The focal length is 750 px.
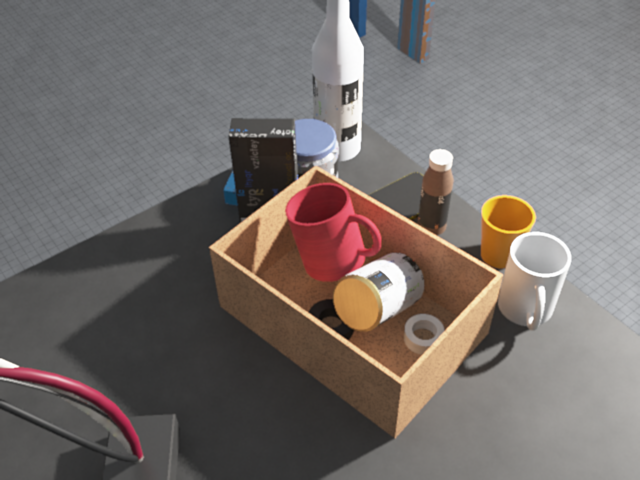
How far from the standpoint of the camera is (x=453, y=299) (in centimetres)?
98.7

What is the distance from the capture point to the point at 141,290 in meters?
1.045

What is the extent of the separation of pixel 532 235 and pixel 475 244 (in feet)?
0.446

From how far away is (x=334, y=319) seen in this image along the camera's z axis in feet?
3.289

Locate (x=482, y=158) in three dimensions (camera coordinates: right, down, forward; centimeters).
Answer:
(56.0, -28.1, 258.8)

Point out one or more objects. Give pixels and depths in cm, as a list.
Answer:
- cup [505,219]: 106.3 cm

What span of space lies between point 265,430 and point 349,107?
0.508 metres

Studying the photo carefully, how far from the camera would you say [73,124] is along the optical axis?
2.747 metres

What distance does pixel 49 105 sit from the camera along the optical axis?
2.825 metres

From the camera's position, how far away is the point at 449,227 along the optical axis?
111.7 centimetres

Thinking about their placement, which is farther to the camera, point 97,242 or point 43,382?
point 97,242

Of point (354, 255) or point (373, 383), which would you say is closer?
point (373, 383)

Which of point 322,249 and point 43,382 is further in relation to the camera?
point 322,249

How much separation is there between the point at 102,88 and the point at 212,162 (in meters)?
0.637

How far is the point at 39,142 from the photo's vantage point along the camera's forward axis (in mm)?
2680

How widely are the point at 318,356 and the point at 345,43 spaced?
0.456 metres

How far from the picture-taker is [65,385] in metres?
0.712

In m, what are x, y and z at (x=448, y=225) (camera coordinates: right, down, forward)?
(0.192, -0.022, 1.120)
